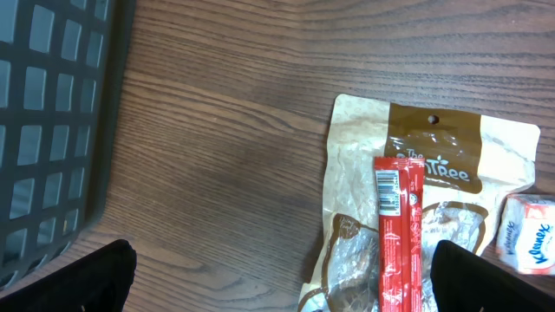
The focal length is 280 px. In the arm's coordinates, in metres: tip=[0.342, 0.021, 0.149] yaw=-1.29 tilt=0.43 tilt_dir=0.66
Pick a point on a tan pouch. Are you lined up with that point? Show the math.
Tan pouch: pixel (477, 147)
Where the gripper would land: (306, 185)
Offset right in the image ≈ 0.129 m
Offset up in the image ≈ 0.036 m
Image right, in the arm's axes = (cos(yaw), sin(yaw)) = (cos(-1.29), sin(-1.29)) = (0.277, -0.961)
Image up, in the arm's axes = (-sin(yaw), cos(yaw)) = (0.961, 0.277)
Move = offset right · image right + offset up · image up = 0.129 · (0.277, -0.961) + 0.036 · (0.961, 0.277) = (0.070, -0.114) m
Goal = tip + move = (0.342, 0.021) + (0.070, -0.114) = (0.412, -0.093) m
Length of the move = √(0.070² + (-0.114)²) = 0.134 m
Lined up (within 0.02 m)? 0.134 ≥ 0.02, so no
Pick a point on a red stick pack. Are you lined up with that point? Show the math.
Red stick pack: pixel (400, 172)
Where the gripper would land: (306, 185)
Offset right in the image ≈ 0.070 m
Offset up in the image ≈ 0.018 m
Image right, in the arm's axes = (cos(yaw), sin(yaw)) = (cos(-1.29), sin(-1.29)) = (0.277, -0.961)
Image up, in the arm's axes = (-sin(yaw), cos(yaw)) = (0.961, 0.277)
Move = offset right · image right + offset up · image up = 0.070 · (0.277, -0.961) + 0.018 · (0.961, 0.277) = (0.037, -0.062) m
Goal = tip + move = (0.342, 0.021) + (0.037, -0.062) = (0.379, -0.041) m
Length of the move = √(0.037² + (-0.062)²) = 0.072 m
Lined up (within 0.02 m)? 0.072 ≥ 0.02, so no
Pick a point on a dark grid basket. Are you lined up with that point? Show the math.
Dark grid basket: pixel (64, 38)
Where the gripper would land: (306, 185)
Offset right in the image ≈ -0.158 m
Offset up in the image ≈ 0.106 m
Image right, in the arm's axes = (cos(yaw), sin(yaw)) = (cos(-1.29), sin(-1.29)) = (0.277, -0.961)
Image up, in the arm's axes = (-sin(yaw), cos(yaw)) = (0.961, 0.277)
Move = offset right · image right + offset up · image up = -0.158 · (0.277, -0.961) + 0.106 · (0.961, 0.277) = (0.058, 0.181) m
Goal = tip + move = (0.342, 0.021) + (0.058, 0.181) = (0.400, 0.202) m
Length of the move = √(0.058² + 0.181²) = 0.190 m
Lined up (within 0.02 m)? 0.190 ≥ 0.02, so no
